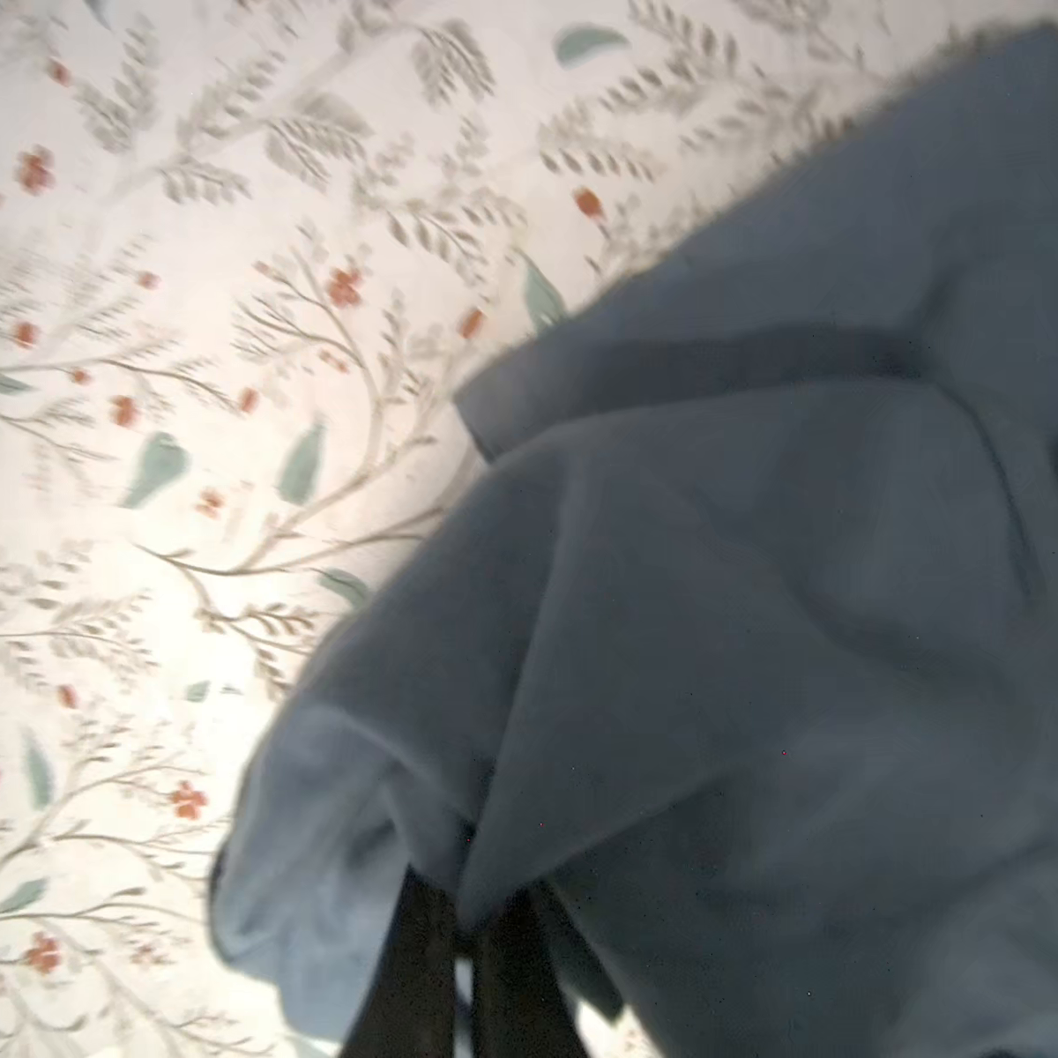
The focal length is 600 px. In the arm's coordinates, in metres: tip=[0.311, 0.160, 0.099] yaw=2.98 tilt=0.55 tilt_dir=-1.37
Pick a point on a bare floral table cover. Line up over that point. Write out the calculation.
Bare floral table cover: pixel (89, 277)
Going straight down, the gripper lands at: (526, 699)
Offset right in the picture ≈ -0.167 m
Offset up in the picture ≈ 0.143 m
Picture right, in the arm's axes = (cos(yaw), sin(yaw)) = (cos(2.98), sin(2.98)) = (-0.987, 0.161)
Picture up, in the arm's axes = (-sin(yaw), cos(yaw)) = (-0.161, -0.987)
Move = offset right * picture right + offset up * picture up = -0.167 * (-0.987, 0.161) + 0.143 * (-0.161, -0.987) = (0.142, -0.168) m
Target = tip + move = (0.311, 0.160) + (0.142, -0.168) = (0.453, -0.008) m
Distance to move = sqrt(0.142^2 + (-0.168)^2) = 0.220 m
Lined up to begin with (within 0.02 m)? 0.220 >= 0.02, so no
